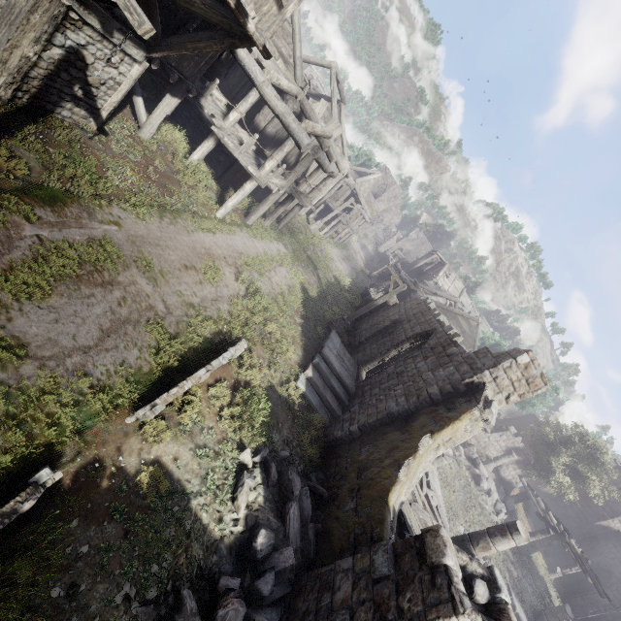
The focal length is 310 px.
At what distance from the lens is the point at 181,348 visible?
7.54 m

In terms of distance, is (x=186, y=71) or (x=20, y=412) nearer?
(x=20, y=412)

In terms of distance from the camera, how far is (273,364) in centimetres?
1088

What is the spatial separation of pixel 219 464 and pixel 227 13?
33.3ft

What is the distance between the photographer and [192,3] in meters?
6.54

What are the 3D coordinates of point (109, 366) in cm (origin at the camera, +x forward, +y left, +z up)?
(598, 388, -107)

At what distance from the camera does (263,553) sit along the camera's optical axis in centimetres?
615

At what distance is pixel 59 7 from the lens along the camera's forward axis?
21.0ft

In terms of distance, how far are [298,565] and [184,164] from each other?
13761 mm

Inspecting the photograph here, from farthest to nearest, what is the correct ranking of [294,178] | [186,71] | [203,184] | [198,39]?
[294,178]
[203,184]
[186,71]
[198,39]

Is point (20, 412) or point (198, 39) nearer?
point (20, 412)

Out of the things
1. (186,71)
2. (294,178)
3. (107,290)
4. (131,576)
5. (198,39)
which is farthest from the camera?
(294,178)

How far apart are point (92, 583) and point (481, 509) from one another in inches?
860

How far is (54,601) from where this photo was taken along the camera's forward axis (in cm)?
409

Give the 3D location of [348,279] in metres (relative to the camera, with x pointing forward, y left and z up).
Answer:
(29.80, -3.68, 2.93)

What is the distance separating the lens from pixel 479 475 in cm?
2058

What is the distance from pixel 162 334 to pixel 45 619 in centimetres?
481

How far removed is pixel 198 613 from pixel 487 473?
23.1 meters

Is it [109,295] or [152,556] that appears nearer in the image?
[152,556]

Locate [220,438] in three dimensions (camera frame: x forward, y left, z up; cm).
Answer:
(744, 215, -306)

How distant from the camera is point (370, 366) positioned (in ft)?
52.0

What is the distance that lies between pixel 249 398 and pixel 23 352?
4.78 meters

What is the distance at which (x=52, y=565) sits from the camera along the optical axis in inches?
165
